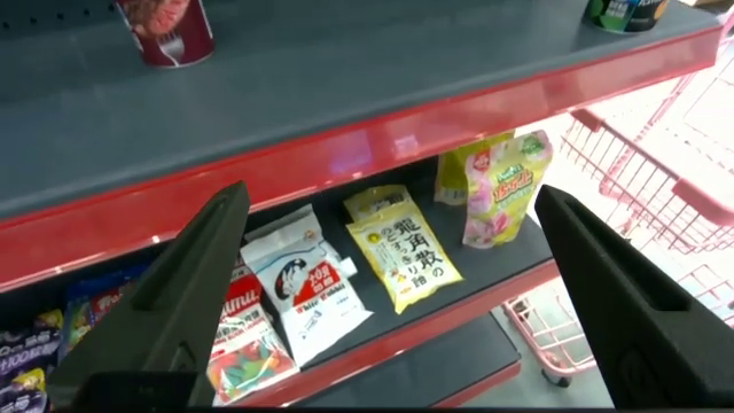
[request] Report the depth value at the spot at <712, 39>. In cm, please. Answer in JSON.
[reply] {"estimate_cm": 37.0}
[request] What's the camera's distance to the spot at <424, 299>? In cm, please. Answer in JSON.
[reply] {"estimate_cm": 62.9}
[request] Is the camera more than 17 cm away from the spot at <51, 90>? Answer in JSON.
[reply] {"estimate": true}
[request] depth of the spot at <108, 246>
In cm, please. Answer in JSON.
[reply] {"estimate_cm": 23.9}
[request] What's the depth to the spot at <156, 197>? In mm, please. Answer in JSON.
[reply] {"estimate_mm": 239}
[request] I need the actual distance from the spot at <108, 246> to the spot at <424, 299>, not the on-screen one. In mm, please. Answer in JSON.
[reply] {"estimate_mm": 486}
